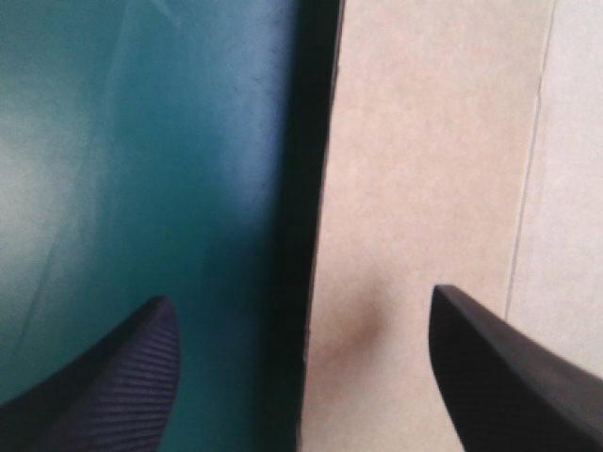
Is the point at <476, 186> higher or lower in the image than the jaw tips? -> higher
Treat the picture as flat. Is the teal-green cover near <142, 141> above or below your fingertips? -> above
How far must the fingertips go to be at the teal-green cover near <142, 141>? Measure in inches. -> 3.1 in
